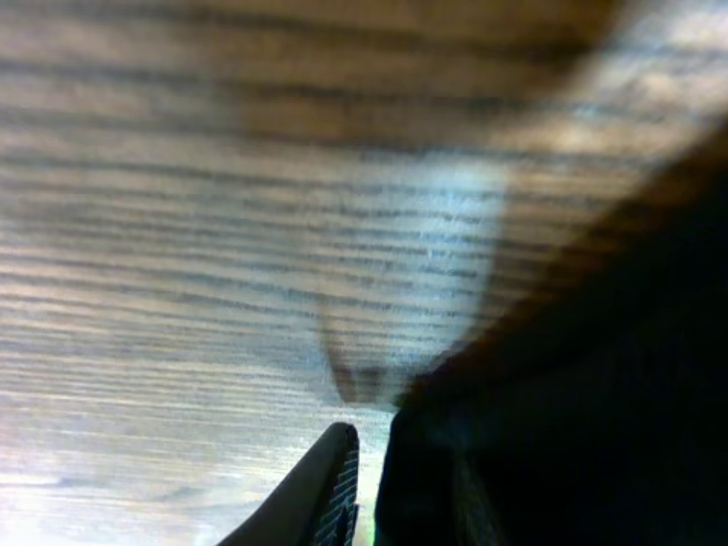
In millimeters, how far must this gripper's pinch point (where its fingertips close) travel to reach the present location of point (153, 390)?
52

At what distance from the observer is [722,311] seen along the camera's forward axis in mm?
58

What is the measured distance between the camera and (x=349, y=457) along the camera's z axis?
88mm

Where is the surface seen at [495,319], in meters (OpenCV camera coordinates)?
(0.019, 0.007, 0.071)

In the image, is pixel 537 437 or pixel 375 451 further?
pixel 375 451

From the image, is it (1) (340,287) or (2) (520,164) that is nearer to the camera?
(2) (520,164)

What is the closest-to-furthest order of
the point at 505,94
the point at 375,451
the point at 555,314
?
the point at 505,94 < the point at 555,314 < the point at 375,451

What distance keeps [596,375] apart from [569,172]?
37 millimetres

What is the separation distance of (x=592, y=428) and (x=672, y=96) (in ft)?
0.178

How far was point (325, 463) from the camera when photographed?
0.076 meters

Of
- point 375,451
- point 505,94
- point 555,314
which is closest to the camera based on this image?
point 505,94

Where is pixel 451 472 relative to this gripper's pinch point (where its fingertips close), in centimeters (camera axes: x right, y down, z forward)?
(0.9, 0.3, -0.4)

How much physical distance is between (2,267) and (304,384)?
50 millimetres

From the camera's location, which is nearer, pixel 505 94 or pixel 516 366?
pixel 505 94

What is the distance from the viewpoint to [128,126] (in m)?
0.053

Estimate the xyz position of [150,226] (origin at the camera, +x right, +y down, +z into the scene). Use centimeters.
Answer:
(-2.7, -0.6, 6.5)

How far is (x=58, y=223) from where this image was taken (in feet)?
0.218

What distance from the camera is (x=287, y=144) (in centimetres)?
5.2

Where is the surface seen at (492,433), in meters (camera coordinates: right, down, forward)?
(0.022, 0.028, 0.084)

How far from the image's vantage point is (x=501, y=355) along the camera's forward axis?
0.079m

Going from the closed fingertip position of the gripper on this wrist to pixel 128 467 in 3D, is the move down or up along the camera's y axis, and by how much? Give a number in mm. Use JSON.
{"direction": "down", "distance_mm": 24}

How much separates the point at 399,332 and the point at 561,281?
26 mm

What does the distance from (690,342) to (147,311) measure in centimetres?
8.0

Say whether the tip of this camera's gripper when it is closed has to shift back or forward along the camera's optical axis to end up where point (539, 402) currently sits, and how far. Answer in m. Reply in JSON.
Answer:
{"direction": "back", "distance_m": 0.017}

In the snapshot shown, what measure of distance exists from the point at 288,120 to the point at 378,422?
7.3 cm

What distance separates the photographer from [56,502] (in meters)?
0.197

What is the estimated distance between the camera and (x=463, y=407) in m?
0.084
